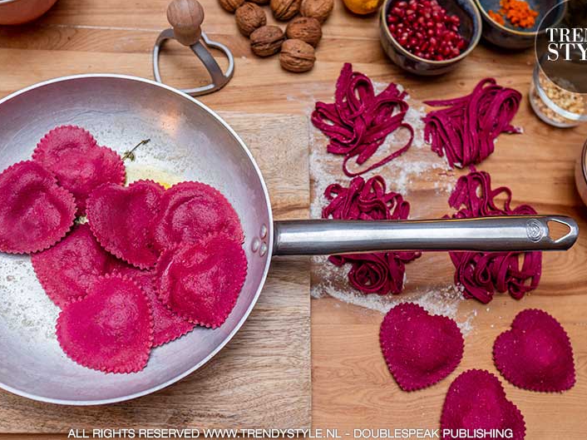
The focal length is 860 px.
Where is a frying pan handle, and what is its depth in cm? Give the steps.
Location: (422, 235)
Endpoints: (275, 238), (577, 233)
Size in the image = sqrt((577 - 275)^2 + (238 - 233)^2) = 302 px
Physical size: about 25.0 cm
Depth = focal length * physical size / size in the image = 860 * 25.0 / 302 = 71.2 cm
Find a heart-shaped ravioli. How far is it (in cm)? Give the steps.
Location: (108, 327)
Endpoints: (75, 361), (143, 292)
Size in the image = sqrt((143 - 75)^2 + (361 - 292)^2) = 97 px
Physical size: about 8.1 cm
Depth = focal length * physical size / size in the image = 860 * 8.1 / 97 = 71.8 cm
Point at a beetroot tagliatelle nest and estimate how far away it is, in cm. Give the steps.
Location: (491, 264)
Endpoints: (471, 167), (511, 295)
Size in the image = sqrt((511 - 471)^2 + (295 - 167)^2) = 134 px
Physical size: about 12.9 cm
Depth = focal length * physical size / size in the image = 860 * 12.9 / 134 = 82.8 cm
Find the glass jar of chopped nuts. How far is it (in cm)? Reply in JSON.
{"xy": [566, 101], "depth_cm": 88.1}
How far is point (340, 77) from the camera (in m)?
0.867
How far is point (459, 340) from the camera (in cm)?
79.9
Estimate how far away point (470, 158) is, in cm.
85.3
